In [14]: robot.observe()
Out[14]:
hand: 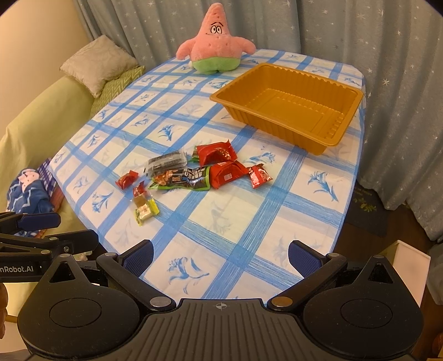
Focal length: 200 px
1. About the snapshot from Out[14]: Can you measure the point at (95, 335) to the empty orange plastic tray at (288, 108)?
49.4 cm
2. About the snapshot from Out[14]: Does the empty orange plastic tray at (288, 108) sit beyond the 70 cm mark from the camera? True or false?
False
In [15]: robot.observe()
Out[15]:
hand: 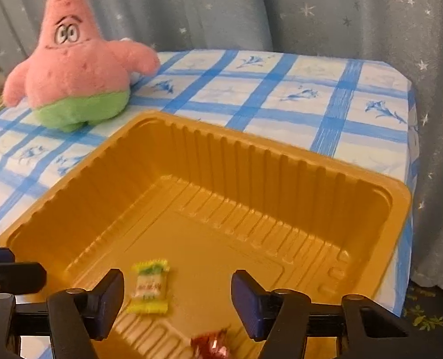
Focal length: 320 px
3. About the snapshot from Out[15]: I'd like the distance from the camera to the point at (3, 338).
5.6 cm
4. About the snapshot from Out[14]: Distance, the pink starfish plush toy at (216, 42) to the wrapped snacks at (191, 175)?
44.9 cm
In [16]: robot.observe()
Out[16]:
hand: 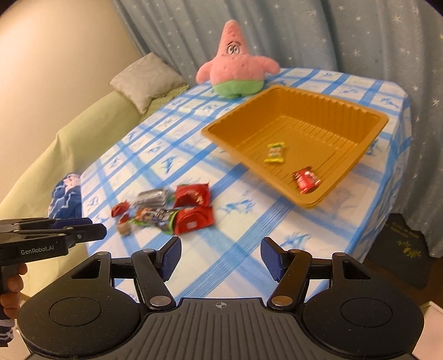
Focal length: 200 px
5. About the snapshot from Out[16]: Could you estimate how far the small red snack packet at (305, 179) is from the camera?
27.8 cm
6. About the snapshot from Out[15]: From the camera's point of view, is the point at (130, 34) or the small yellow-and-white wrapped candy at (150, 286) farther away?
The point at (130, 34)
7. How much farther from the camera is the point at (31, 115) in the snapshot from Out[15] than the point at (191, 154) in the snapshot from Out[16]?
12.0 cm
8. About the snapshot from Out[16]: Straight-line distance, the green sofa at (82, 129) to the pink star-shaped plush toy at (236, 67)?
127.5 cm
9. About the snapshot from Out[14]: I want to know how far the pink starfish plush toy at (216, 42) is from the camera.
50.6 cm
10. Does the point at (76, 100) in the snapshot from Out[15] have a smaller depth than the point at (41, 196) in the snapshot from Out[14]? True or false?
True
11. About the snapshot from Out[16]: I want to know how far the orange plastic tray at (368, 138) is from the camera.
21.5 cm
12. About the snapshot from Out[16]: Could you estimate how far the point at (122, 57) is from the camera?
139.0 cm
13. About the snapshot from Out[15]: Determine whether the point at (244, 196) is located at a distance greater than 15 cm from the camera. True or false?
True
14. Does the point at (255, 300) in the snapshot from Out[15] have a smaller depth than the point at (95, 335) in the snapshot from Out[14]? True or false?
False
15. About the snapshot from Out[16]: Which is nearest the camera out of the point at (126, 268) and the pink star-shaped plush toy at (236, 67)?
The point at (126, 268)
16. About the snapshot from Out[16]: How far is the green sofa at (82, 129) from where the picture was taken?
122.1 cm
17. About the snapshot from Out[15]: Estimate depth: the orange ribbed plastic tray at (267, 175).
26.9 cm
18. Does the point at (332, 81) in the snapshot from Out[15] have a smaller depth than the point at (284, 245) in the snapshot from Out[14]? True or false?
False
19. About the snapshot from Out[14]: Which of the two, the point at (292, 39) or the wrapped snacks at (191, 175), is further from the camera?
The point at (292, 39)
